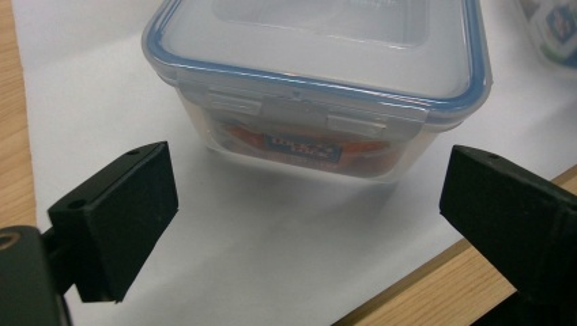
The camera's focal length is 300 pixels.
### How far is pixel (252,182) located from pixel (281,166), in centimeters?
1.7 cm.

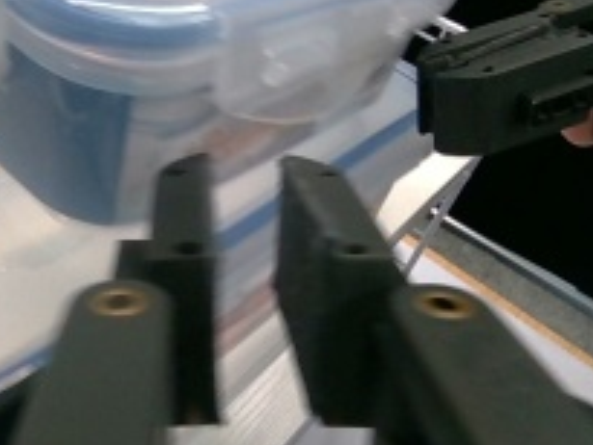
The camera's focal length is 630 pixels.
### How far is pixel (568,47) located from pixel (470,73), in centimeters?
2.5 cm.

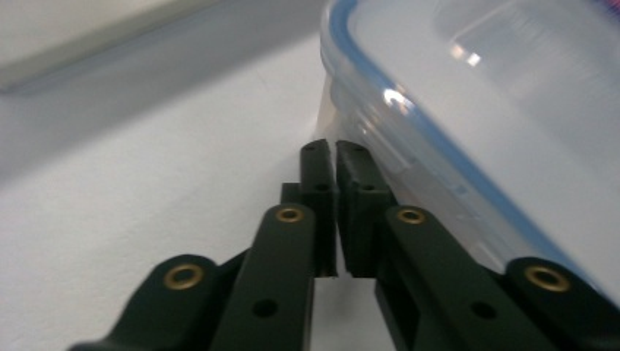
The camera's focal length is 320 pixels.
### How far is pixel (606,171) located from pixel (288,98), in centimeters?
16.4 cm.

